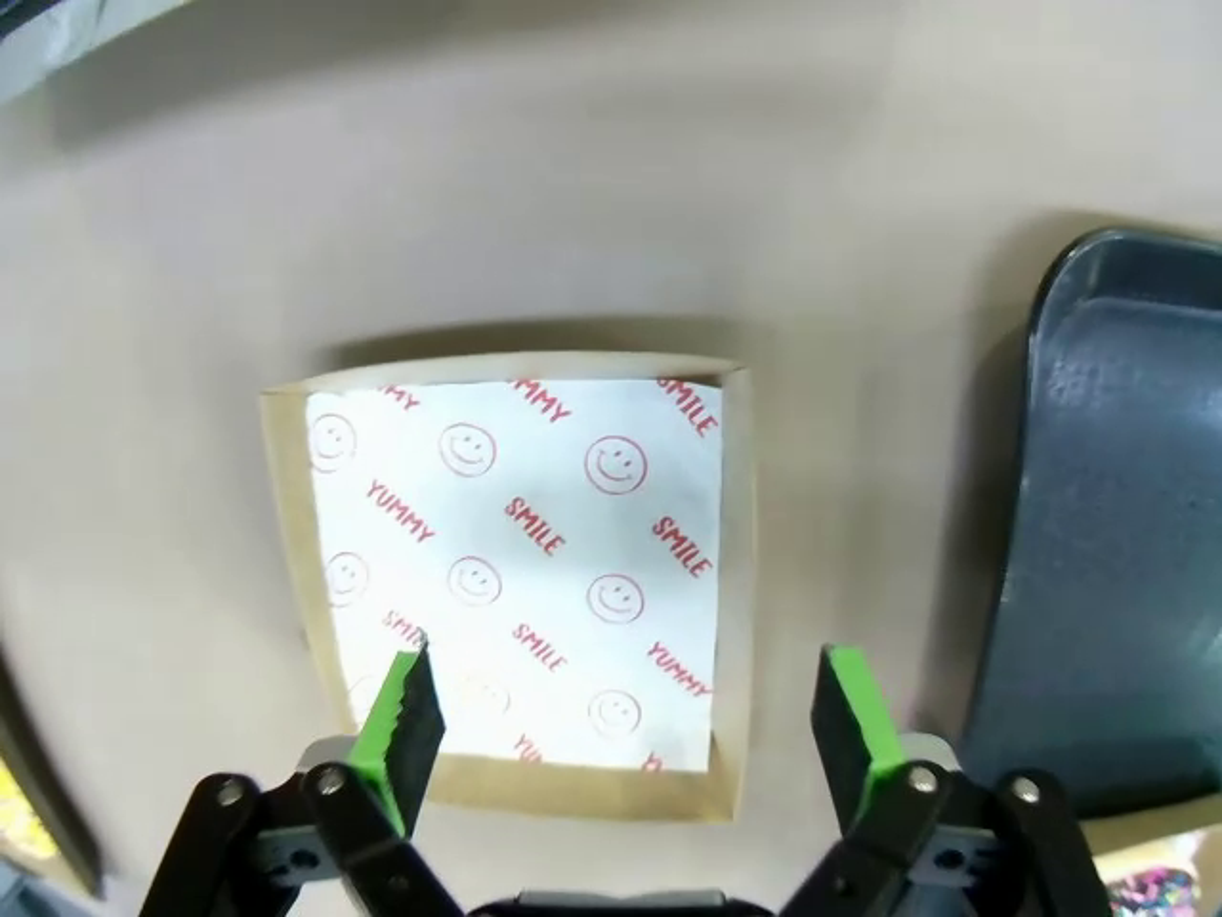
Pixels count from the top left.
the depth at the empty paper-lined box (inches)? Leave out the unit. 8.3
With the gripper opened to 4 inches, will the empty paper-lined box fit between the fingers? No
